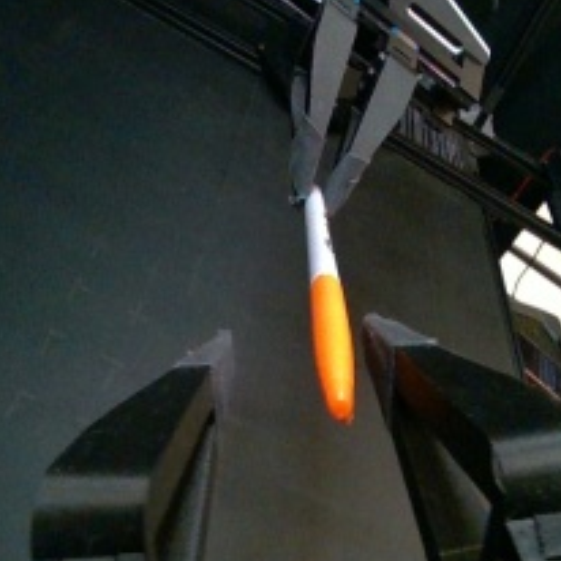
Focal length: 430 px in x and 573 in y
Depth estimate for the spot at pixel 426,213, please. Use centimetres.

It's 64.7 centimetres away.

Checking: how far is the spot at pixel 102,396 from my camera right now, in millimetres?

Roughly 333 millimetres.

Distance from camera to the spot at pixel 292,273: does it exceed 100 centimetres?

no

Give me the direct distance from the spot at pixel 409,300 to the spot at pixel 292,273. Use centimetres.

~15.7 centimetres

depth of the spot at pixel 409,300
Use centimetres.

Looks like 52.7 centimetres.

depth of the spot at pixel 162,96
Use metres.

0.553 metres, roughly.

